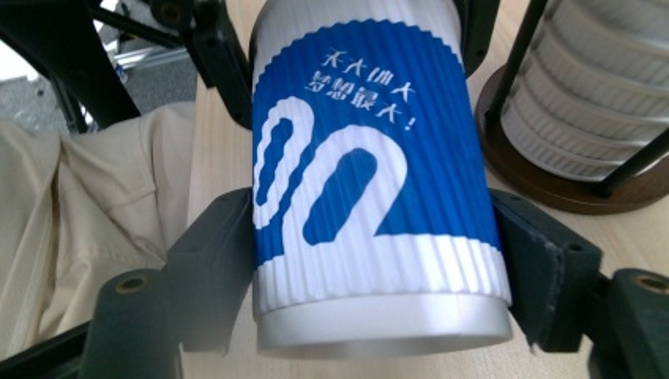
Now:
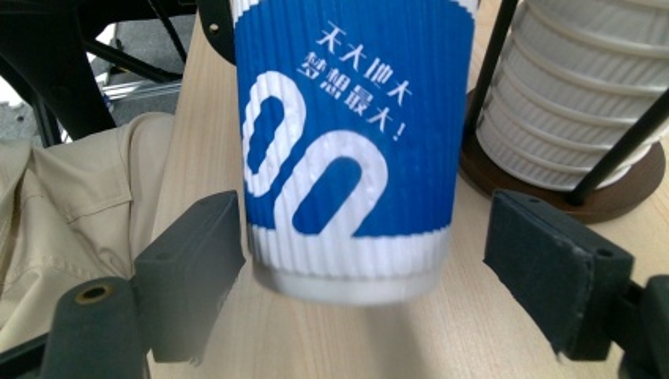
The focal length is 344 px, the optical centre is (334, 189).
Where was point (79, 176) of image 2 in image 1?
[108, 166]
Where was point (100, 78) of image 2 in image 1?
[110, 46]
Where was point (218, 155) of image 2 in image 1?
[241, 149]
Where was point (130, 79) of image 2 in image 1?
[140, 46]
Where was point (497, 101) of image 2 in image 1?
[525, 91]
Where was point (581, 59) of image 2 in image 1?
[618, 59]
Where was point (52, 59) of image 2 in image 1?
[66, 44]
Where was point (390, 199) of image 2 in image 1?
moved
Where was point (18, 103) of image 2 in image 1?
[35, 78]
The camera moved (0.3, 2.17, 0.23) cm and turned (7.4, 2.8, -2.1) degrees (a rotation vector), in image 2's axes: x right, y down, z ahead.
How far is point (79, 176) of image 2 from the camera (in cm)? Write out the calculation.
In image 1: (108, 166)
Lens distortion: small
Corrected for the turn = (108, 166) rotated by (-7.4, -2.8, 2.1) degrees = (84, 202)
Parallax in y = 202 − 176 = 26 px
Pixels from centre = 202 − 189 = 13 px
Depth = (focal length × move down − pixels from centre × move ahead) / parallax = (344 × 2.17 − 13 × 0.23) / 26 = (746.48 − 2.99) / 26 = 743.49 / 26 = 28.6 cm
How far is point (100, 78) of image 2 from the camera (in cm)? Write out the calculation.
In image 1: (110, 46)
Lens distortion: small
Corrected for the turn = (110, 46) rotated by (-7.4, -2.8, 2.1) degrees = (101, 84)
Parallax in y = 84 − 78 = 6 px, too small to triangulate
Depth ≈ 133.5 cm
